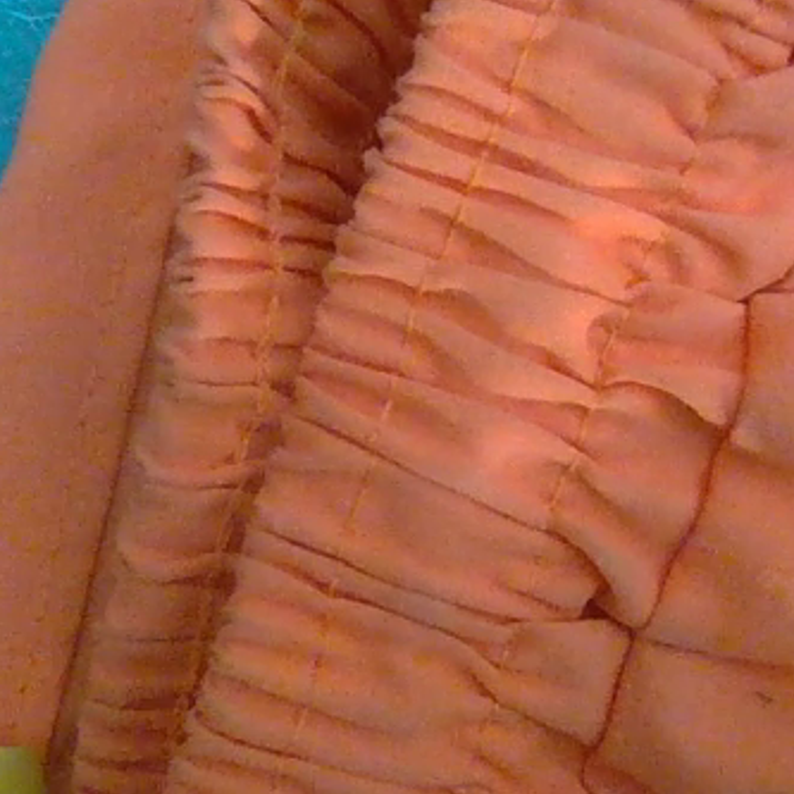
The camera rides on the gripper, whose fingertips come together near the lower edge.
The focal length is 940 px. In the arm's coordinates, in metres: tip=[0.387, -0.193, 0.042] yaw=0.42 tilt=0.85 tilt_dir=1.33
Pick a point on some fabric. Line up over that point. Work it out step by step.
Fabric: pixel (687, 387)
Where the gripper would land: (489, 771)
Gap right in the picture ≈ 0.010 m
Gap up in the picture ≈ 0.037 m
Picture right, in the arm's axes = (cos(yaw), sin(yaw)) = (cos(0.42), sin(0.42)) = (0.913, 0.408)
Picture up, in the arm's axes = (-sin(yaw), cos(yaw)) = (-0.408, 0.913)
Move = gap right × picture right + gap up × picture up = 0.010 × (0.913, 0.408) + 0.037 × (-0.408, 0.913) = (-0.006, 0.038) m
Goal = tip + move = (0.387, -0.193) + (-0.006, 0.038) = (0.381, -0.155) m
Length of the move = √((-0.006)² + 0.038²) = 0.038 m
Already lined up (within 0.02 m)? 0.038 ≥ 0.02, so no
